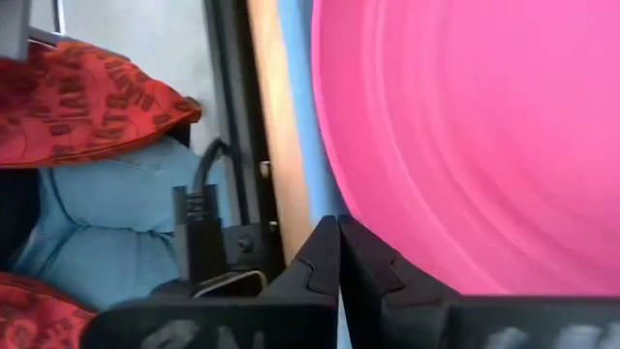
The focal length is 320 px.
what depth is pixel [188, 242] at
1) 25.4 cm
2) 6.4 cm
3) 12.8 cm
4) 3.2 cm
3)

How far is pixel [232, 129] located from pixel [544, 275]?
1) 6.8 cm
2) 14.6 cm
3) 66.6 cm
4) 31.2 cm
2)

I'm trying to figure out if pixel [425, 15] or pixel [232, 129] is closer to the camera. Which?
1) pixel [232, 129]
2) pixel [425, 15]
2)

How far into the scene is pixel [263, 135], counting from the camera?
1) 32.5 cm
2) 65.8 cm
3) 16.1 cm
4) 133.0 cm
3)

